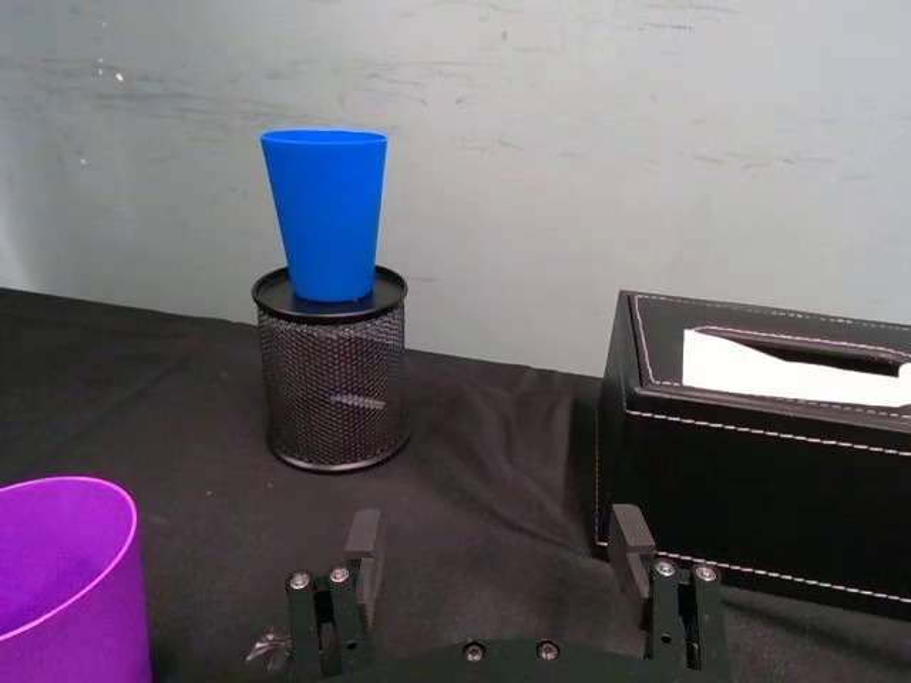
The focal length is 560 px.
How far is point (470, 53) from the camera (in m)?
0.628
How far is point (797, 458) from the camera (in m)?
0.220
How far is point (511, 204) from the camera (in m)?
0.690
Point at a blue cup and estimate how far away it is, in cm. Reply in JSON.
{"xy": [323, 171], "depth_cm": 25.8}
